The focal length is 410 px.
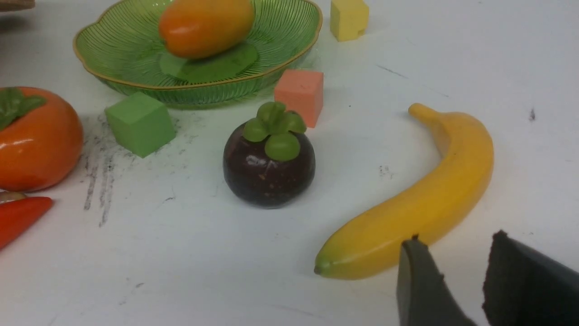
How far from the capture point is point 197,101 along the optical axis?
364mm

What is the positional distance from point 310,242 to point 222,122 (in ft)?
0.508

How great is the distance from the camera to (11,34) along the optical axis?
0.522 m

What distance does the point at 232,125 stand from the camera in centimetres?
36.5

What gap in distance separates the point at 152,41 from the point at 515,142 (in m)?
0.396

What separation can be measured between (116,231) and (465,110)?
304 mm

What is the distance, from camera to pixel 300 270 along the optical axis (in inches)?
9.98

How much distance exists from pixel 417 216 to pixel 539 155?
151 millimetres

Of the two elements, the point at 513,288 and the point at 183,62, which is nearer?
the point at 513,288

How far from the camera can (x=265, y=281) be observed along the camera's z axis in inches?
9.77

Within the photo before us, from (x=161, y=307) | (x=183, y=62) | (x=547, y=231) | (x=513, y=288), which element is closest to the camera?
(x=513, y=288)

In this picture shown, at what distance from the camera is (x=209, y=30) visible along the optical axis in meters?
0.419

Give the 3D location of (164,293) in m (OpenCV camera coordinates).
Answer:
(-0.079, 0.073, 0.245)

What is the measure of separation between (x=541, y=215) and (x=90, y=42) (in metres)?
0.434

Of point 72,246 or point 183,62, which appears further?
point 183,62

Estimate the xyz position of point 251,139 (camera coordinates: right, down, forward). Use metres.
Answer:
(-0.030, -0.020, 0.259)

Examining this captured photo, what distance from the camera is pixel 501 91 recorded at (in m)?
0.391

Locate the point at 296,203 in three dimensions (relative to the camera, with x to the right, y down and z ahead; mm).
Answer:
(-1, 24, 294)

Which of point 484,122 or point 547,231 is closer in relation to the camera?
point 547,231

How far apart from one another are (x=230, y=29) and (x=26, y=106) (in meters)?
0.217

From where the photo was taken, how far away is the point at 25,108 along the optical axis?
0.944ft

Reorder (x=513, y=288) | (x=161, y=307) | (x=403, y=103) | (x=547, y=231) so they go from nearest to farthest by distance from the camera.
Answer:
1. (x=513, y=288)
2. (x=161, y=307)
3. (x=547, y=231)
4. (x=403, y=103)

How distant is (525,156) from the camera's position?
1.061 ft
